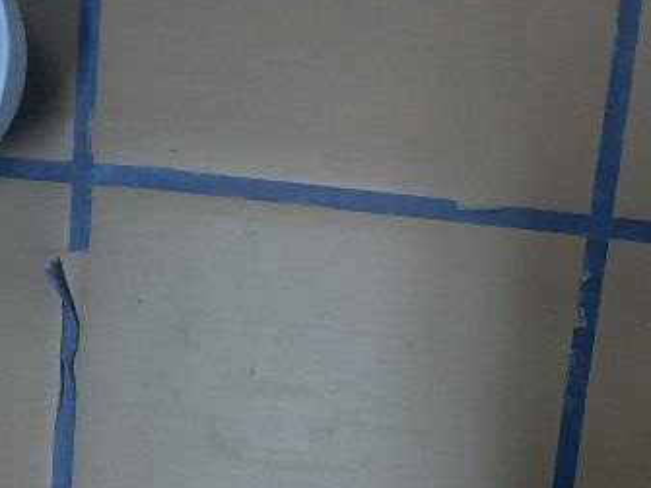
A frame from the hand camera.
Not the pixel distance, the real one: how far is the spot at pixel (403, 121) from the spot at pixel (142, 189)?
(A) 13 centimetres
(B) 6 centimetres
Answer: (A)
What depth would a depth sensor at the camera report for the spot at pixel (379, 158)?
(A) 19 centimetres
(B) 9 centimetres
(C) 89 centimetres
(D) 41 centimetres
Answer: (D)
Please tell me the depth of the spot at pixel (212, 240) as seen from the camera.
(A) 43 centimetres
(B) 30 centimetres
(C) 21 centimetres
Answer: (A)
Distance, the spot at pixel (212, 240) to the spot at pixel (393, 100)?
(A) 5 centimetres
(B) 11 centimetres
Answer: (B)
